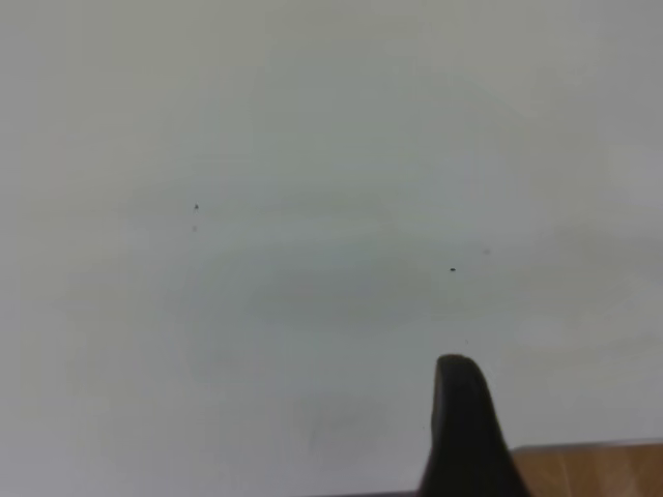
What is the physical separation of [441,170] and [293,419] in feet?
0.776

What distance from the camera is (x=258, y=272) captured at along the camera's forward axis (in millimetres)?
493

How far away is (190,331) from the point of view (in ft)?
1.551

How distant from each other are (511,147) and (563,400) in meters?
0.213

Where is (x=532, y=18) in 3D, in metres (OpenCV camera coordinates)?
(0.182, -0.223, 0.599)

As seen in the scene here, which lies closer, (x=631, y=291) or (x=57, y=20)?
(x=631, y=291)

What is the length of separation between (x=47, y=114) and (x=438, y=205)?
0.347 m

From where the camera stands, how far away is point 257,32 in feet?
1.956

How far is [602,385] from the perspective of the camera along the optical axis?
0.454m

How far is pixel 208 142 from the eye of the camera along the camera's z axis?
54.5 cm

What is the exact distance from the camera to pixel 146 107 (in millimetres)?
560

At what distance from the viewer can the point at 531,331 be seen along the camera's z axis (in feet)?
1.545

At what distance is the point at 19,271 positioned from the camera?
1.622ft

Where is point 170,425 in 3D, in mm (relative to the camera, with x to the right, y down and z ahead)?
(-117, 118, 444)

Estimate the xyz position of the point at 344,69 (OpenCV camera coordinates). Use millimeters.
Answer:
(5, -169, 576)

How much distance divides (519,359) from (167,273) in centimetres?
27.3

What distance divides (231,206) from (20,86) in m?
0.231

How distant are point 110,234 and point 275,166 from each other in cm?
14.3

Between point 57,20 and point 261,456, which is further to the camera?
point 57,20

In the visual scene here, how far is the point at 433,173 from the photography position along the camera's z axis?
0.529m
